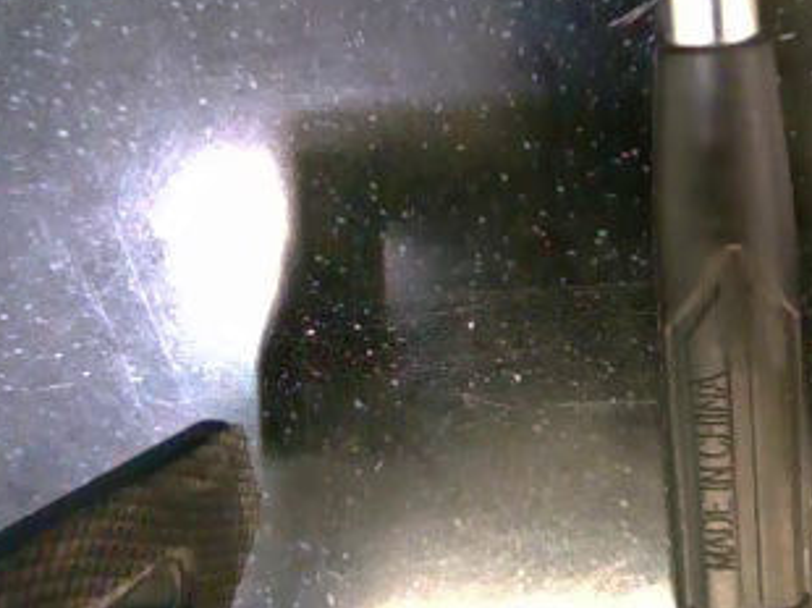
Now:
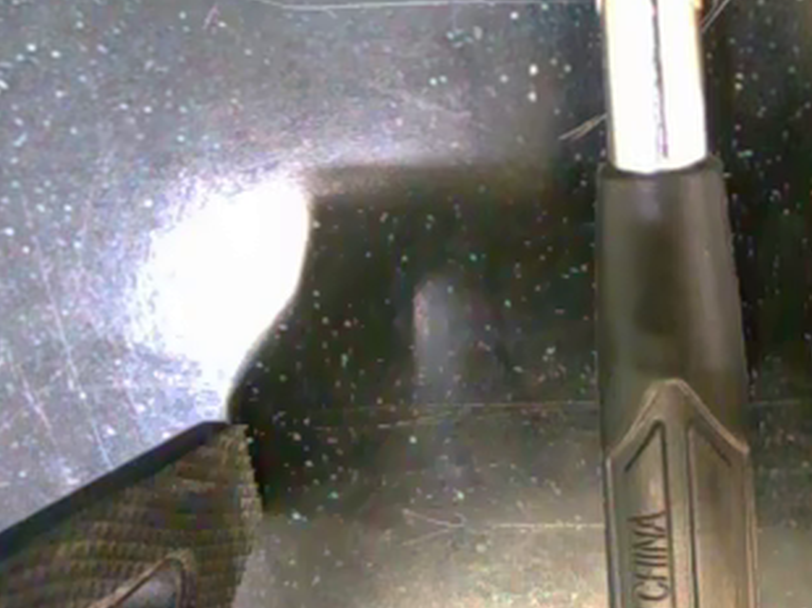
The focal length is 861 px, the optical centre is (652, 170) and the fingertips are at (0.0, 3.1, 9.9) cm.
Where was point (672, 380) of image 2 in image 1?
[731, 246]
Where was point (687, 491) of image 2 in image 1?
[746, 353]
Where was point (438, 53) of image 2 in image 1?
out of view
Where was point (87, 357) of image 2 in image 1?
[146, 256]
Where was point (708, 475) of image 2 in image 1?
[765, 338]
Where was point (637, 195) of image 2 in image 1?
[695, 69]
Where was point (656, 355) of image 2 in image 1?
[714, 223]
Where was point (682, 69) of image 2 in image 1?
out of view
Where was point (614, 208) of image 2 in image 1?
[672, 83]
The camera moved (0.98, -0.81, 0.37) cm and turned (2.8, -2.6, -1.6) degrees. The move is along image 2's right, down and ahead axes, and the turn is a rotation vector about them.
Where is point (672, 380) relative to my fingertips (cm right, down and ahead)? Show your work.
Match in image 1: (731, 246)
Lens distortion: small
Without the rotation = (731, 246) rotated by (-2.8, 2.6, 1.6) degrees = (768, 292)
Disparity in x = 768 - 672 = 96 px
Pixels from centre = 768 - 652 = 116 px
Depth = (focal length * move right - pixels from centre * move ahead) / disparity = (861 * 0.98 - 116 * 0.37) / 96 = (843.78 - 42.92) / 96 = 800.86 / 96 = 8.3 cm
Right of the camera = (x - centre x) * depth / focal length = (672 - 652) * 8.3 / 861 = 0.2 cm
Down from the camera = (y - centre y) * depth / focal length = (380 - 170) * 8.3 / 861 = 2.0 cm
Offset = (right, down, depth) - fingertips = (0.2, 2.0, 8.3) - (0.0, 3.1, 9.9) = (0.2, -1.1, -1.6) cm
Would closing now pinch that exact spot? maybe
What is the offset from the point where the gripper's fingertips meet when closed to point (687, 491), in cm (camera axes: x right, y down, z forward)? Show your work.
Match in image 1: (746, 353)
Lens distortion: small
Without the rotation = (746, 353) rotated by (-2.8, 2.6, 1.6) degrees = (781, 402)
Disparity in x = 781 - 687 = 94 px
Pixels from centre = 781 - 652 = 129 px
Depth = (focal length * move right - pixels from centre * move ahead) / disparity = (861 * 0.98 - 129 * 0.37) / 94 = (843.78 - 47.73) / 94 = 796.05 / 94 = 8.5 cm
Right of the camera = (x - centre x) * depth / focal length = (687 - 652) * 8.5 / 861 = 0.3 cm
Down from the camera = (y - centre y) * depth / focal length = (491 - 170) * 8.5 / 861 = 3.2 cm
Offset = (right, down, depth) - fingertips = (0.3, 3.2, 8.5) - (0.0, 3.1, 9.9) = (0.3, 0.1, -1.4) cm
Would closing now pinch that exact spot? yes
